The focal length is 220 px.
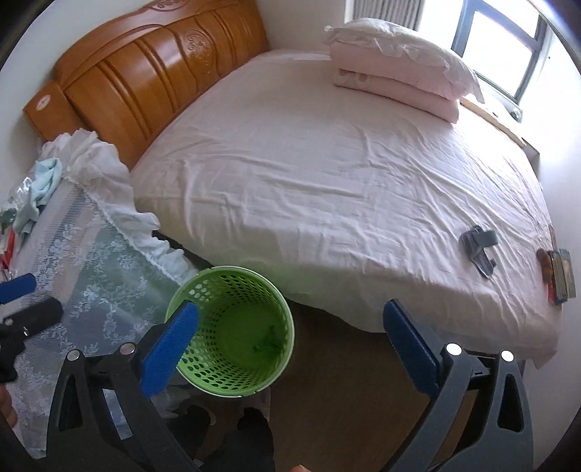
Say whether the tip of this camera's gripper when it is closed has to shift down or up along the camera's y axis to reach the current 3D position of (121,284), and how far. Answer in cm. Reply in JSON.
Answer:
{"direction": "down", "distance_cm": 4.4}

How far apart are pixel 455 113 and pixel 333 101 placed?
2.004 ft

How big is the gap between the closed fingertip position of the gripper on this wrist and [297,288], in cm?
38.7

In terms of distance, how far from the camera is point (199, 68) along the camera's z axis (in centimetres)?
75.9

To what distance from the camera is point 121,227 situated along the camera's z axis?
295 millimetres

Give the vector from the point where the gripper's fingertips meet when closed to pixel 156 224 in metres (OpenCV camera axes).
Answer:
(-0.243, -0.064, 0.226)

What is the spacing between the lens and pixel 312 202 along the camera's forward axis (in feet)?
1.809

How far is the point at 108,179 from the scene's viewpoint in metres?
0.243

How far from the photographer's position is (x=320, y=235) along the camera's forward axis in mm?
502

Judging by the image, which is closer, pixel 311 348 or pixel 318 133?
pixel 318 133

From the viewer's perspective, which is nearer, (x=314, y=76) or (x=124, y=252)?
(x=124, y=252)

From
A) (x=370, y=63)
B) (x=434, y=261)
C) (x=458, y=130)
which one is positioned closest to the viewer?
(x=434, y=261)

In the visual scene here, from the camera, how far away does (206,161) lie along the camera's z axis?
0.631 m

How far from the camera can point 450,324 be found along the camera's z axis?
0.455 m

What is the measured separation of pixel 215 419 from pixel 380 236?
38.16 inches

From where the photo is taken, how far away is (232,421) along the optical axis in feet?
2.307

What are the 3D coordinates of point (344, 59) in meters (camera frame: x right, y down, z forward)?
(0.234, -0.778, 0.714)

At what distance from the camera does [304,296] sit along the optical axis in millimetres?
522

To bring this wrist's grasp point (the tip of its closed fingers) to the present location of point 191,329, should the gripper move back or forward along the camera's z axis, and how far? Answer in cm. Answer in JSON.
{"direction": "back", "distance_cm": 2.4}

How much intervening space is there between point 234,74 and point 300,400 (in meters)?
1.601

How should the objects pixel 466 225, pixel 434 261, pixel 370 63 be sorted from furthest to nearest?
pixel 370 63 → pixel 466 225 → pixel 434 261

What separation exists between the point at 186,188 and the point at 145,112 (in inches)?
16.65

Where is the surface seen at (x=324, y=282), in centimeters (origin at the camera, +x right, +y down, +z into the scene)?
(7.5, 9.4, 48.6)

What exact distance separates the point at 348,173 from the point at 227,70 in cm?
96.0

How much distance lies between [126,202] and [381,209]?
0.567 meters

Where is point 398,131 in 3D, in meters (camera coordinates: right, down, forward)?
(0.408, -0.405, 0.704)
